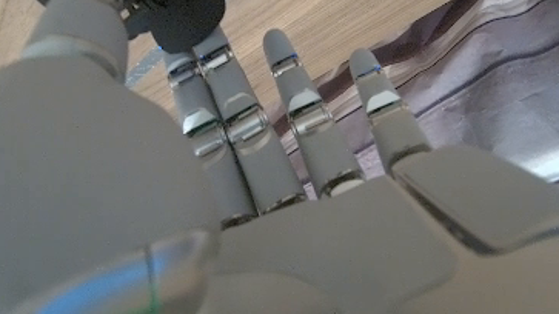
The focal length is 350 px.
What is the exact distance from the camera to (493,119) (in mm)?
375

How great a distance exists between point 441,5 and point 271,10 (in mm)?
231

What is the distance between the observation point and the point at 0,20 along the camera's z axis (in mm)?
219

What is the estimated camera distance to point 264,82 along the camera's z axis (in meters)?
0.467

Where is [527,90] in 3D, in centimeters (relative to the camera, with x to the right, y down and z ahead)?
(25.9, -6.6, 36.6)

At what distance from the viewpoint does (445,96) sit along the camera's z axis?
0.404m

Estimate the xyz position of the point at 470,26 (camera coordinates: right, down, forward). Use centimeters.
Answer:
(22.2, -14.1, 39.9)

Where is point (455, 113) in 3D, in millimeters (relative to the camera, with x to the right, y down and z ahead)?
(202, -48, 402)

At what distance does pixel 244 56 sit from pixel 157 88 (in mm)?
106

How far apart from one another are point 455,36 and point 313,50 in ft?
0.552

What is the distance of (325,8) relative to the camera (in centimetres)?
33.5

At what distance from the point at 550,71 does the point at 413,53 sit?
5.51 inches

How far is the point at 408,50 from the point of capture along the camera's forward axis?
17.40 inches

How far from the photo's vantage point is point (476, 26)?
15.53 inches

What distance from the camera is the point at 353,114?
45.3 cm

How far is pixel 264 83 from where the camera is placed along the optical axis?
472mm
